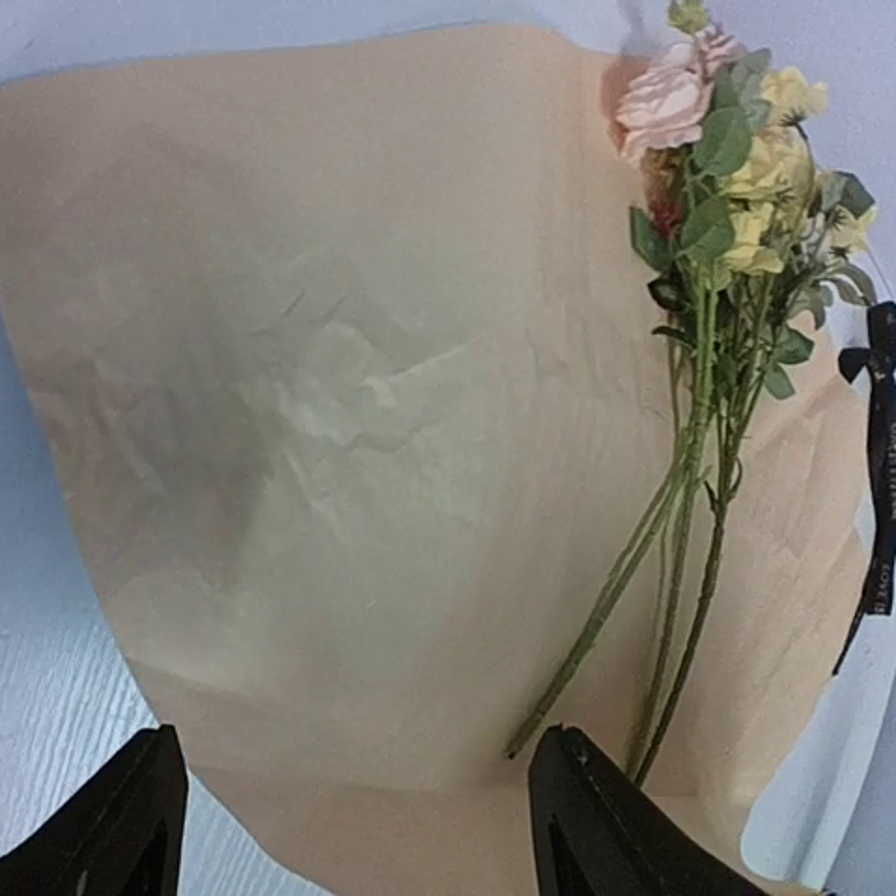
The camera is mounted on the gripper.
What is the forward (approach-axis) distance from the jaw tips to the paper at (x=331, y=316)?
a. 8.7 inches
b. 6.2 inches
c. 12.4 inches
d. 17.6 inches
b. 6.2 inches
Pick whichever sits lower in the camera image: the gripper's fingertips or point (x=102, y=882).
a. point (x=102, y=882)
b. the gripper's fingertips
a. point (x=102, y=882)
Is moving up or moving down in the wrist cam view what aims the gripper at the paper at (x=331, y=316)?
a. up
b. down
a. up
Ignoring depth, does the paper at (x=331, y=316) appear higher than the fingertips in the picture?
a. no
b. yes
b. yes
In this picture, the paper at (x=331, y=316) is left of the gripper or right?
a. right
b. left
b. left
